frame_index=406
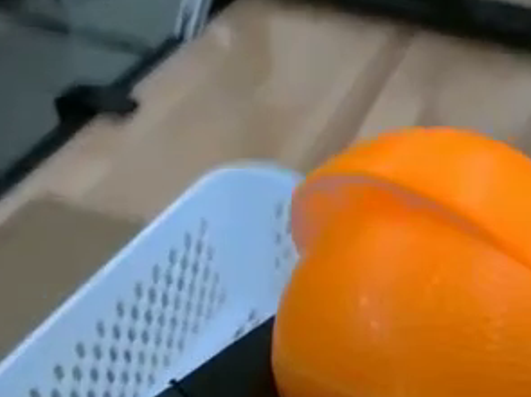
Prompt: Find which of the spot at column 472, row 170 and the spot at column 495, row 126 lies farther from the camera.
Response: the spot at column 495, row 126

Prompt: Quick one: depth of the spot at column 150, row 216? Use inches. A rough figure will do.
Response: 14 in

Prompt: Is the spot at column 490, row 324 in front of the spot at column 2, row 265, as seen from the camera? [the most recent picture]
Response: yes

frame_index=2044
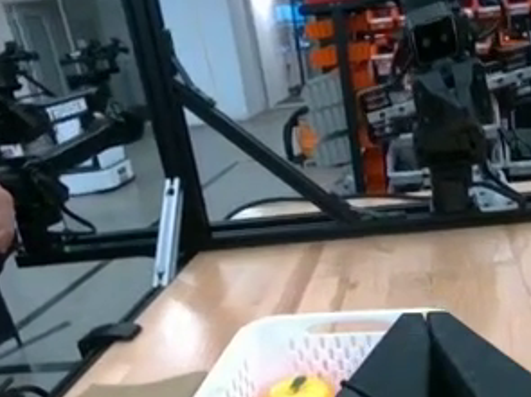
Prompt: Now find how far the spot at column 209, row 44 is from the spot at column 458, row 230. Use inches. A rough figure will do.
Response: 170 in

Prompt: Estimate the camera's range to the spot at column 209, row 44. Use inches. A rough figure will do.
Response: 188 in

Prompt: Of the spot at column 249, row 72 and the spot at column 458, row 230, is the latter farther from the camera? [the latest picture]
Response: no

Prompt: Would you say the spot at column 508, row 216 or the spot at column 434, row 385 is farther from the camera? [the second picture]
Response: the spot at column 508, row 216

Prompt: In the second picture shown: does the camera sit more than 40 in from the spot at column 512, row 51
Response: yes

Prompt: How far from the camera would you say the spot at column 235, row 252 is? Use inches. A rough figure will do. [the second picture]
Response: 31 in

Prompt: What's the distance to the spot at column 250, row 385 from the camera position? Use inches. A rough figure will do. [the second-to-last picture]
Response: 3 in

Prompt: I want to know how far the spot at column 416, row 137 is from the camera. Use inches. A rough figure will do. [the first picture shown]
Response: 3 in

